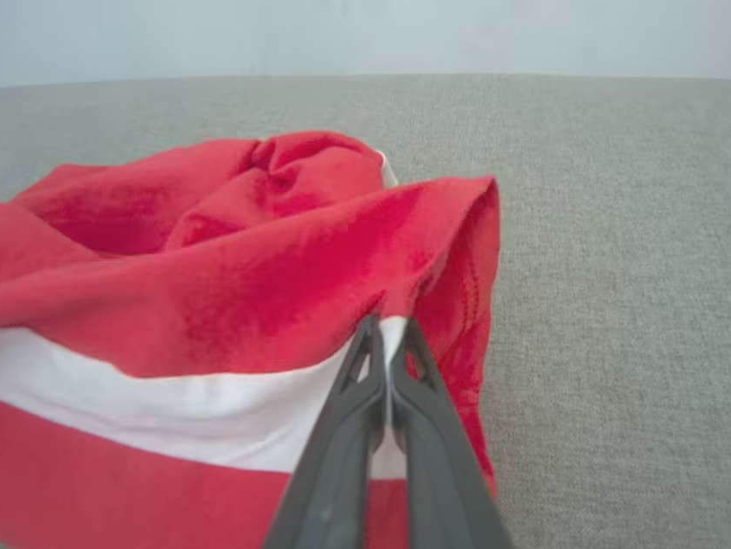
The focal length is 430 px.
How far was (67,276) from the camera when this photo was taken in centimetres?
11.8

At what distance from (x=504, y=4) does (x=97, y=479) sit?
1.753ft

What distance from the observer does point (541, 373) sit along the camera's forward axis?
154mm

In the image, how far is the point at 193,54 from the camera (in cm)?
58.4

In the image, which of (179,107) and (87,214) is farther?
(179,107)

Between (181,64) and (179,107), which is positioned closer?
(179,107)

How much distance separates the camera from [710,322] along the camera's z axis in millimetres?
156

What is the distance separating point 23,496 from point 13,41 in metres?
0.733

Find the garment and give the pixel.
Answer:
(109, 316)

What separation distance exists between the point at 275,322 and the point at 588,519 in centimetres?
11.5

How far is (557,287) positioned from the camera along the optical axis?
0.584ft

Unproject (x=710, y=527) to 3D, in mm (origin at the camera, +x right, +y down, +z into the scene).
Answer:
(108, 79, 113)

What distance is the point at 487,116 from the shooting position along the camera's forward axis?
0.924 feet

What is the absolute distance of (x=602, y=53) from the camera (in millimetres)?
466

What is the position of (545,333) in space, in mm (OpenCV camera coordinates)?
(73, 24, 164)

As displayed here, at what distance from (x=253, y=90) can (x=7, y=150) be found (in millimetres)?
185

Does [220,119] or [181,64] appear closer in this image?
[220,119]

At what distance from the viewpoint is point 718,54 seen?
435 mm
